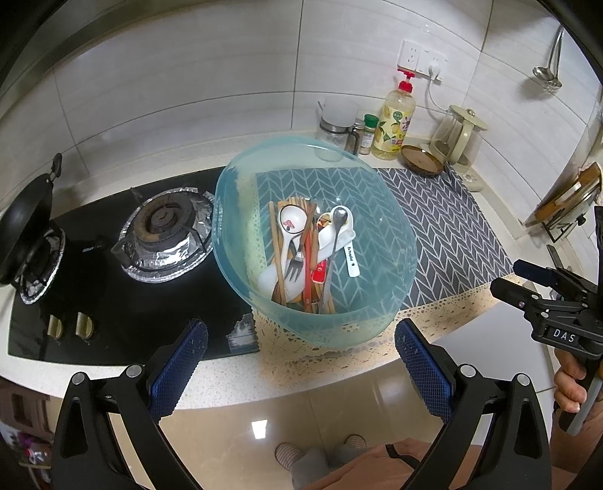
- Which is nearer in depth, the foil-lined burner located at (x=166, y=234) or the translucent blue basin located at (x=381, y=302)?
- the translucent blue basin
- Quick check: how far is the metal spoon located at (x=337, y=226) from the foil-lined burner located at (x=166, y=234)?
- about 28.2 centimeters
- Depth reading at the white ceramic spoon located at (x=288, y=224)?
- about 36.4 centimeters
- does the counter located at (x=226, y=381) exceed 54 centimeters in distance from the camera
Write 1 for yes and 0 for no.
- 0
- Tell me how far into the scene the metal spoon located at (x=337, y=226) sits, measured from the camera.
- about 36.8 centimeters
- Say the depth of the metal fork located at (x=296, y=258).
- about 32.7 centimeters
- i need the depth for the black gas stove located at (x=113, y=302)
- about 29.1 centimeters
